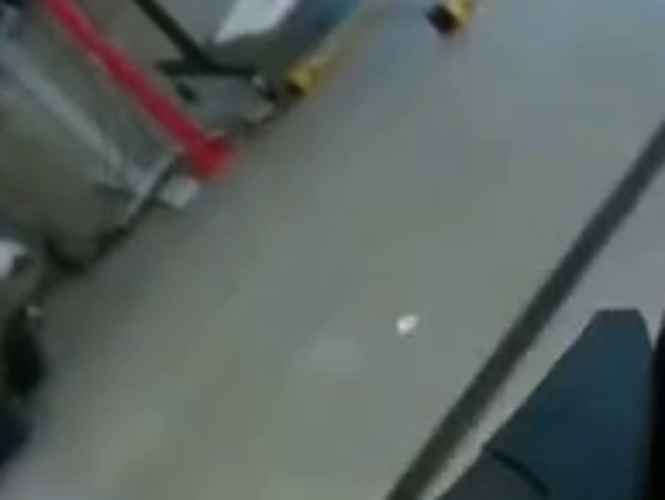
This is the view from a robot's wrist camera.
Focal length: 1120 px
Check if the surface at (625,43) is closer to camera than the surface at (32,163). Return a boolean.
true
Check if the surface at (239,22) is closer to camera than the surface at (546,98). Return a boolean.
false
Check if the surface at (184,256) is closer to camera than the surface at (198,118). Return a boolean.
true
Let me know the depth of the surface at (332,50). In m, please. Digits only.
3.18
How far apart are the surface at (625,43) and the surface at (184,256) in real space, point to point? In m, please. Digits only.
1.22
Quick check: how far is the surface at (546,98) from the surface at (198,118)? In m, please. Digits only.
1.42
